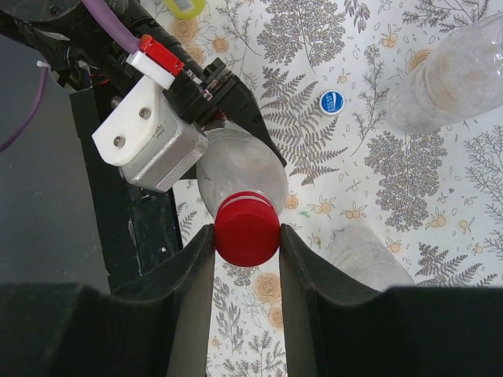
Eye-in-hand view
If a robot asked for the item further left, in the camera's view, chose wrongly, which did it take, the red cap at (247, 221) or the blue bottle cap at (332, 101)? the blue bottle cap
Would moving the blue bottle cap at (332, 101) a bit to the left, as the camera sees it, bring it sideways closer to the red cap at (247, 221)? yes
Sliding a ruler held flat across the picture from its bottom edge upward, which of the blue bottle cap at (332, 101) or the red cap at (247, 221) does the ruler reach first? the red cap
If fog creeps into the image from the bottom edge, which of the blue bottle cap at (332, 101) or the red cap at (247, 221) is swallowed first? the red cap
